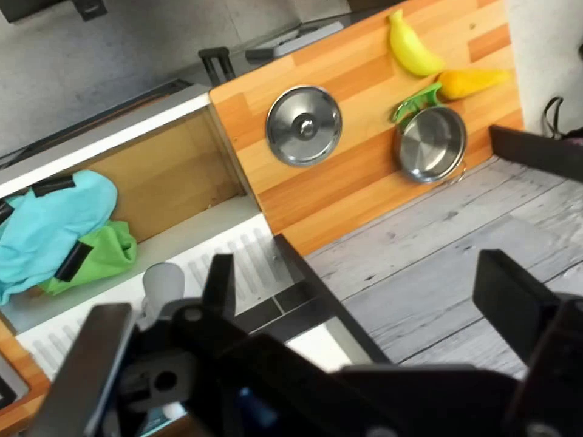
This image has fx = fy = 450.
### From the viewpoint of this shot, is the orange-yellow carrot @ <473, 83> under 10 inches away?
No.

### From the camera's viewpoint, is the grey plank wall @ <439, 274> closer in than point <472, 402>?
No.

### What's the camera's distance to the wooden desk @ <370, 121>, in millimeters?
About 556 millimeters.

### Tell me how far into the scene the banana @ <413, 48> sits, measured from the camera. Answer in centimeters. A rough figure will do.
About 52 centimeters.

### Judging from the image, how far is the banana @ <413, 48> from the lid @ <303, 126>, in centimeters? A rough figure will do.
About 16 centimeters.

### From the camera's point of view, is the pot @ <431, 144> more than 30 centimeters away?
Yes.

